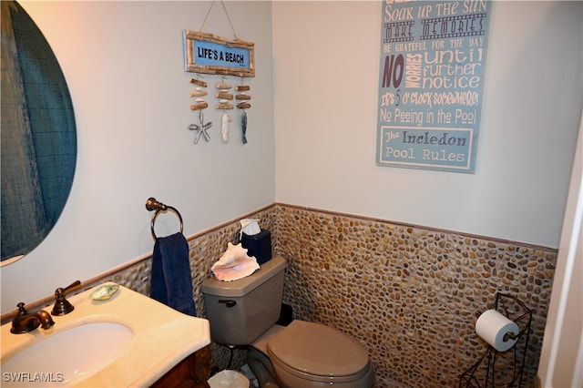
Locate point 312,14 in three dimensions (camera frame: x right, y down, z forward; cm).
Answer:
(11, -96, 202)

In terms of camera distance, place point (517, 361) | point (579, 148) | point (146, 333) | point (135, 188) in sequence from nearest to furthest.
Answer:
point (579, 148)
point (146, 333)
point (135, 188)
point (517, 361)

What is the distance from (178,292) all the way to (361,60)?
4.66 ft

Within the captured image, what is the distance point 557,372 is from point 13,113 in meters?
1.50

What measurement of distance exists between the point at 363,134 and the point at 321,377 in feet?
3.97

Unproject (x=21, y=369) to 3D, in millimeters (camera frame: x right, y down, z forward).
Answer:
(-775, 503, 1088)

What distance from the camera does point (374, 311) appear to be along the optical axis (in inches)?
84.9

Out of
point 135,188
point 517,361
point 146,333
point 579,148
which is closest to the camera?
point 579,148

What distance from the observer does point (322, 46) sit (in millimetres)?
2033

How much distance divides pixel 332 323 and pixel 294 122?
4.10 feet

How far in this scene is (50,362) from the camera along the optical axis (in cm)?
115

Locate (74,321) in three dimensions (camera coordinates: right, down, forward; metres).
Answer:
(-0.69, 0.40, 1.20)

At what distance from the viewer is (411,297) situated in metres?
2.02

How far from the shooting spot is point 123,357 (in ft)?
3.45

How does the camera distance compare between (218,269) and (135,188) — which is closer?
(135,188)

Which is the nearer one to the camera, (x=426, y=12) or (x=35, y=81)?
(x=35, y=81)

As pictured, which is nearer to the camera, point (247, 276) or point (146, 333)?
point (146, 333)

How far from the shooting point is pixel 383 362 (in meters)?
2.20

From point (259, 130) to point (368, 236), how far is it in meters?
0.85

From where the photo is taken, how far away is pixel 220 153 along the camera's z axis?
6.30 feet

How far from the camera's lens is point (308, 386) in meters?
1.74

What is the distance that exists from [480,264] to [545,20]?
42.3 inches

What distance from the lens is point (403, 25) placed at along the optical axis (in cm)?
179
